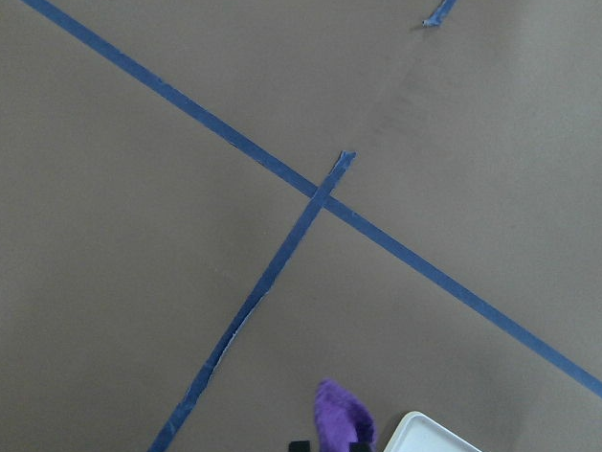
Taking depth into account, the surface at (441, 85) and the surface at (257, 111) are 142 mm apart.
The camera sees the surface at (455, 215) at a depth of 332 mm.
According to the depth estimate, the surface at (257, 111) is 317 mm from the camera.
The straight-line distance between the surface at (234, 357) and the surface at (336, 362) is 70 mm.
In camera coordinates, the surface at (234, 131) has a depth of 312 mm.
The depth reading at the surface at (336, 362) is 309 mm.
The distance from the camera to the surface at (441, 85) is 340 mm.
